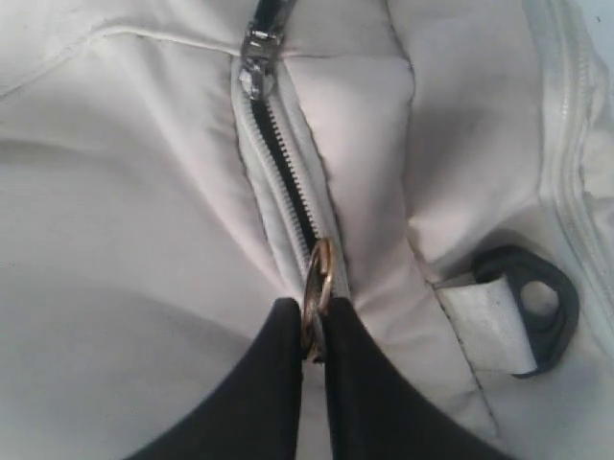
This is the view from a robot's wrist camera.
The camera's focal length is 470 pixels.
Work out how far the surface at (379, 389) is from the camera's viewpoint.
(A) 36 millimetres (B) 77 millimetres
B
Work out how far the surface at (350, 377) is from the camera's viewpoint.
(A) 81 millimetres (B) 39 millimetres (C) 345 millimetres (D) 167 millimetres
A
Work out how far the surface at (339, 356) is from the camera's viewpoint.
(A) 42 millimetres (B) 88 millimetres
B
